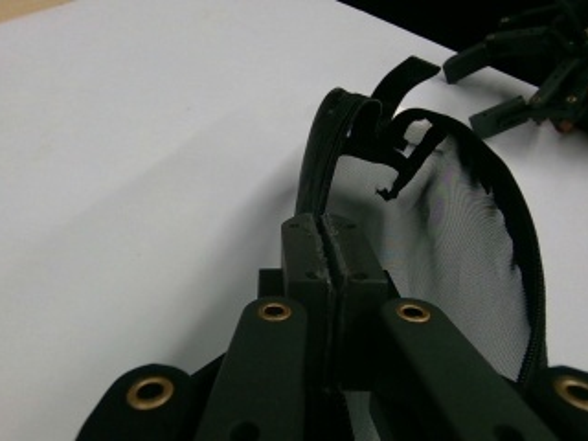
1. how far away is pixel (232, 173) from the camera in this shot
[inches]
Approximately 10.1 in.
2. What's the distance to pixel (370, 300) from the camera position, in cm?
Approximately 8.2 cm.
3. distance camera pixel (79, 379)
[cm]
16.1 cm.
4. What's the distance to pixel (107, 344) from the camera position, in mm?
About 172 mm.
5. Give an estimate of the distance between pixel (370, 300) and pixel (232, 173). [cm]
About 18.9 cm.
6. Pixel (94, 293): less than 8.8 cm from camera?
no
